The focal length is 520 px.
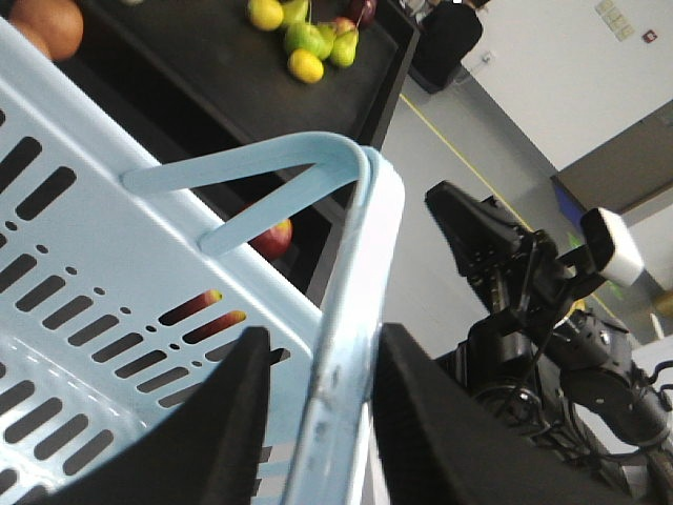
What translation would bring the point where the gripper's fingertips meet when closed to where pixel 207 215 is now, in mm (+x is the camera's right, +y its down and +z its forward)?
(-52, -36, 106)

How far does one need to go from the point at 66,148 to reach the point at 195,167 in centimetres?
5.8

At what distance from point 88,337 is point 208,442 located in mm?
252

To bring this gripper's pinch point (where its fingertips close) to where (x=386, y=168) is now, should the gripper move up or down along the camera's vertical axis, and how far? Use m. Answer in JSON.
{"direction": "up", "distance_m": 0.046}

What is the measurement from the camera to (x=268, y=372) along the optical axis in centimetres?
10.8

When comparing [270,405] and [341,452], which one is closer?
[341,452]

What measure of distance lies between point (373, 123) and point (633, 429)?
28.97 inches

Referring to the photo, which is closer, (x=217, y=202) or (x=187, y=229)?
(x=187, y=229)

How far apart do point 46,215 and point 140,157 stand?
0.058m

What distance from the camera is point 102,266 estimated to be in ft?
0.831

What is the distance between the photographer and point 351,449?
99 millimetres

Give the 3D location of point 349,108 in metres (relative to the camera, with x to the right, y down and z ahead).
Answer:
(0.053, -0.270, 1.175)

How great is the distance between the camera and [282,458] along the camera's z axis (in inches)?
12.52

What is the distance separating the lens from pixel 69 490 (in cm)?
6.1

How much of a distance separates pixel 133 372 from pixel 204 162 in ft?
0.577

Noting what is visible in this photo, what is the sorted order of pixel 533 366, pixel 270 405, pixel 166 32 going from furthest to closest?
pixel 166 32 → pixel 533 366 → pixel 270 405

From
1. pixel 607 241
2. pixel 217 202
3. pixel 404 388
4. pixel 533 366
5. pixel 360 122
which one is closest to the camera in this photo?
pixel 404 388

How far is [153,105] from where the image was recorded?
66.6cm

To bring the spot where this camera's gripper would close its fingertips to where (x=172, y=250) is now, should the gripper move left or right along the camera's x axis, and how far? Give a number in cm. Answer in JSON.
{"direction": "left", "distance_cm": 6.9}

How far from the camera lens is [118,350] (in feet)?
0.977

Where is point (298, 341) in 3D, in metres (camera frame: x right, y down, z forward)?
(-0.014, 0.057, 0.262)

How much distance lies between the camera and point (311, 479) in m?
0.094

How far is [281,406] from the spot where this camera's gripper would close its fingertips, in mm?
185

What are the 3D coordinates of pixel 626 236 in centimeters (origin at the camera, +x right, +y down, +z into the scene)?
(22.4, 0.6, 39.3)

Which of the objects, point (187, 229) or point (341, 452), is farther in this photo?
point (187, 229)

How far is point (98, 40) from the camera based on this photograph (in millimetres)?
628

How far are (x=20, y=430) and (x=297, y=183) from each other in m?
0.228
